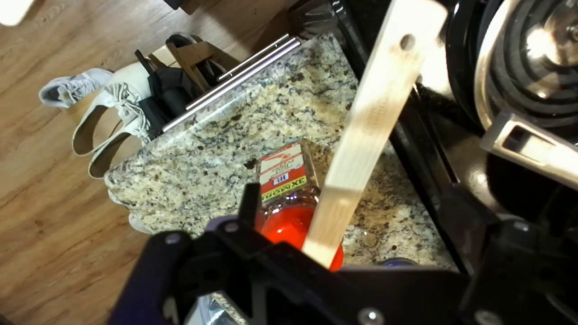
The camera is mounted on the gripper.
Question: How far away does point (385, 288) sit from the point where this was shot?
Answer: About 0.089 m.

Question: Guess how far point (463, 178) is from the lens.
Answer: About 0.299 m.

Question: Let me check the distance from point (17, 66) to point (385, 288).
Answer: About 1.393 m.

Question: For the log: distance between point (392, 121) and point (90, 111)?
Answer: About 0.689 m.

Question: Checking: how far is point (406, 63) from point (127, 122)?
Answer: About 0.644 m.

